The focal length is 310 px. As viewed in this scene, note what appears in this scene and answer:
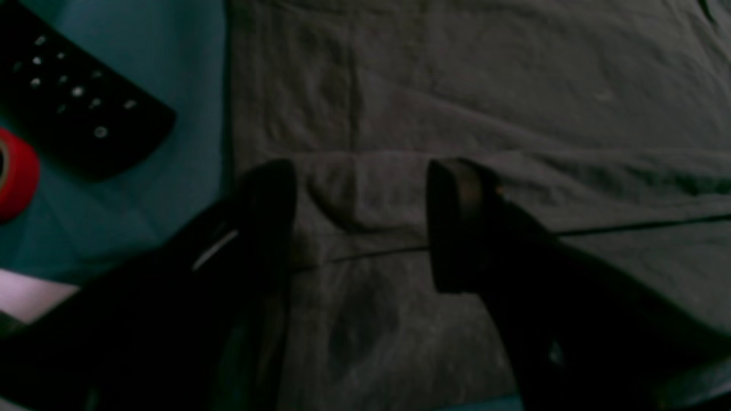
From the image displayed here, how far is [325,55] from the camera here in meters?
0.183

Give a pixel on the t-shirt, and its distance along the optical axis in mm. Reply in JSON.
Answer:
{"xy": [485, 103], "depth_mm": 186}

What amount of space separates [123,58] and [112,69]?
0.020 metres

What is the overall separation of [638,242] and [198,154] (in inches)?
9.73

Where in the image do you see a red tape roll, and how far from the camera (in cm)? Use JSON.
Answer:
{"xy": [14, 172], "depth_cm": 14.2}

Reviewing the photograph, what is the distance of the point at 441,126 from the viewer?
0.589 ft

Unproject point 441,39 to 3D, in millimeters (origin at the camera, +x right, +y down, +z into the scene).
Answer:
(43, -106, 193)

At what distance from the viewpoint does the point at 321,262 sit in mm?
150

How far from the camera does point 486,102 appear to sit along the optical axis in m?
0.186

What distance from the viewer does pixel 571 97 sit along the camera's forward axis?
19.3cm

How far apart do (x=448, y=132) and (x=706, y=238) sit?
0.165m

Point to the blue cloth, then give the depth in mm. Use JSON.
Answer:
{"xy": [182, 52], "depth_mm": 174}

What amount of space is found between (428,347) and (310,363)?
5.6 cm

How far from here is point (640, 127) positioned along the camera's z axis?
7.59 inches

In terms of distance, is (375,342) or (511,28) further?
(511,28)

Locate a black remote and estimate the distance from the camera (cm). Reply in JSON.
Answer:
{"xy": [79, 96], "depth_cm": 14.8}

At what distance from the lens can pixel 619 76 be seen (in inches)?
7.89

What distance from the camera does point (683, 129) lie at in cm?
19.6

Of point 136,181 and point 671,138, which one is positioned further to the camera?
point 671,138

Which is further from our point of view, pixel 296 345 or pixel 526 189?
pixel 526 189

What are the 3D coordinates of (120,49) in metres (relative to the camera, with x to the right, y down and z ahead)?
(-0.139, -0.088, 0.170)
